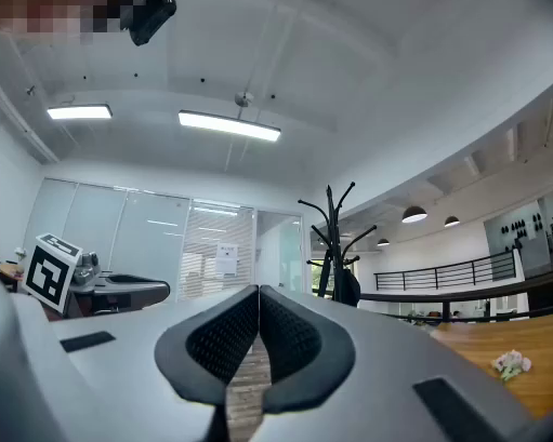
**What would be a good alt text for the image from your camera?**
Wide-angle view past a robot gripper into a bright office with a black coat stand and glass partitions.

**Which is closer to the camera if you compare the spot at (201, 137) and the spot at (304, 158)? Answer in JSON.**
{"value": "spot at (201, 137)"}

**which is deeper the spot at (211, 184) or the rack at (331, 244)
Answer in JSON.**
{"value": "spot at (211, 184)"}

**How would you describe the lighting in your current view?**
The room is brightly lit, with glowing rectangular ceiling lights and a cool tone.

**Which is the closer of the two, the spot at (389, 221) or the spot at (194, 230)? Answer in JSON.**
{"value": "spot at (194, 230)"}

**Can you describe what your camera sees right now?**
You are looking through a wide-angle lens at a white-ceilinged indoor space, with your two dark-padded gripper fingers in the foreground. Glass panels and a box with a black-and-white marker are on the left, and a black coat stand is near the middle. On the right are a dark railing, hanging lamps and a wooden surface with pale flowers on it.

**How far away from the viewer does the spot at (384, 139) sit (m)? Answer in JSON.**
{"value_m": 1.74}

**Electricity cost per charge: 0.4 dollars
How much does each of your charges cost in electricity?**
0.4 dollars

